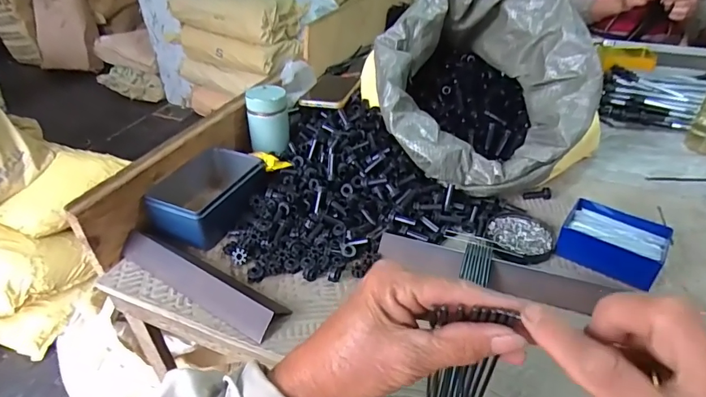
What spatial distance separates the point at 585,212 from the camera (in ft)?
1.905

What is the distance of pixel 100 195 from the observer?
1.679 ft

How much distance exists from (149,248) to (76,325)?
0.365m

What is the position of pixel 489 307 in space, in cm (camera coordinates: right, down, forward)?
(6.7, 5.4, 21.5)

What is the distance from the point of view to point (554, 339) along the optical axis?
0.189 m

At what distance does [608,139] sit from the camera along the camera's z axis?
832 mm

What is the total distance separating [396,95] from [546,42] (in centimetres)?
23.7

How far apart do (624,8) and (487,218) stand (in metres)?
1.177

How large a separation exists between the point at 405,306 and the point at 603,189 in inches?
23.66

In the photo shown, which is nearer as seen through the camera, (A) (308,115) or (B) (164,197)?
(B) (164,197)

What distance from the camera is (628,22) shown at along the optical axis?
1.503 metres

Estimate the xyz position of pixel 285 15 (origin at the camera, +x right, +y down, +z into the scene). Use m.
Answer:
(-0.407, -1.111, 2.658)

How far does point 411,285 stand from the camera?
22.2 centimetres

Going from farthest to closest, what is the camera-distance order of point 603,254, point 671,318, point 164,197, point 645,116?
1. point 645,116
2. point 164,197
3. point 603,254
4. point 671,318

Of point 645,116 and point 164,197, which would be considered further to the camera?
point 645,116

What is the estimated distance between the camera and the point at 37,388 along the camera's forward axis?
1.381 meters

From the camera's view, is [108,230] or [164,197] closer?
[108,230]

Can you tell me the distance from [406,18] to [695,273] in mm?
522

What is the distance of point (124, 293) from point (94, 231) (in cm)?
8.2

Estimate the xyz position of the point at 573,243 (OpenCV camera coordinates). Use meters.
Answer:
(0.274, 0.056, 0.544)

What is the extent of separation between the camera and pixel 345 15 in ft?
3.398

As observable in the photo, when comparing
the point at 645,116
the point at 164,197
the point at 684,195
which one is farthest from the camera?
the point at 645,116

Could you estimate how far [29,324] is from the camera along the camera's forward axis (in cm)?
145.9
